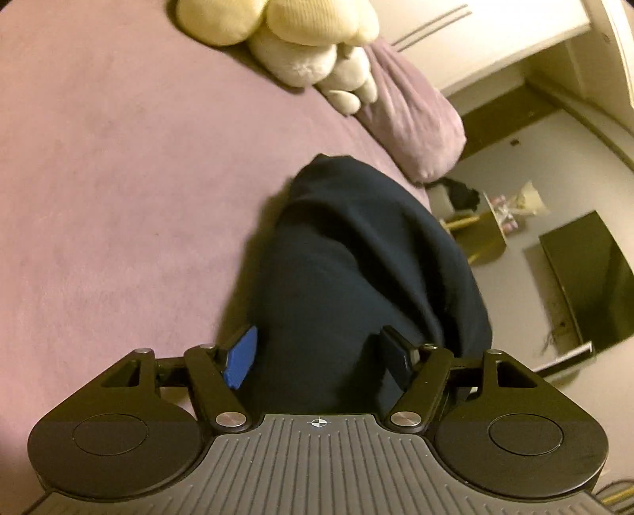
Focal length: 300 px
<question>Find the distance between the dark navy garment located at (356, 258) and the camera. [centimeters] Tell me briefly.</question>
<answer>Approximately 17.2 cm.</answer>
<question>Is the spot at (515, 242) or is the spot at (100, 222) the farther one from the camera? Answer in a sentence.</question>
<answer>The spot at (515, 242) sits farther back.</answer>
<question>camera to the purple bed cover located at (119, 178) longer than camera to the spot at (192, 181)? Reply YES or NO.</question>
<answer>NO</answer>
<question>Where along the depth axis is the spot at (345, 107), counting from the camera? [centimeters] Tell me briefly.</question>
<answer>Around 59.4 cm.</answer>
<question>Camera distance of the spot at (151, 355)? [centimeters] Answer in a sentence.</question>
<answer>That's 8.6 cm.</answer>
